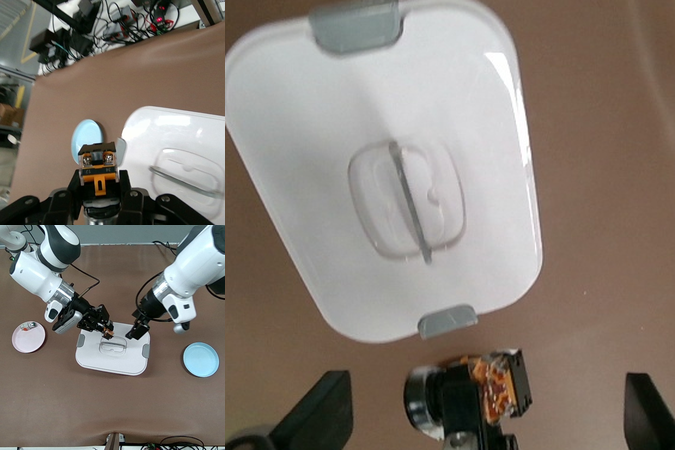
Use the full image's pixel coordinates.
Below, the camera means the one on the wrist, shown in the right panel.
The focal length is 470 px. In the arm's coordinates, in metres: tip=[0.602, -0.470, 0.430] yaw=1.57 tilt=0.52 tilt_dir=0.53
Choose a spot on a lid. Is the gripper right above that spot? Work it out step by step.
Lid: pixel (311, 145)
Going straight down, the gripper lands at: (411, 136)
Offset right in the picture: about -0.080 m
Offset up in the picture: about 0.002 m
Picture right, in the arm's axes = (cos(yaw), sin(yaw)) = (cos(1.57), sin(1.57)) = (0.001, 1.000)
Picture up, in the arm's axes = (-sin(yaw), cos(yaw)) = (-1.000, 0.001)
Move = offset right * picture right + offset up * picture up = -0.080 * (0.001, 1.000) + 0.002 * (-1.000, 0.001) = (-0.002, -0.080) m
Goal = tip + move = (0.602, -0.470) + (-0.002, -0.080) = (0.600, -0.550) m
Length of the move = sqrt((-0.002)^2 + (-0.080)^2) = 0.080 m
Lined up (within 0.02 m)? 0.080 >= 0.02, so no
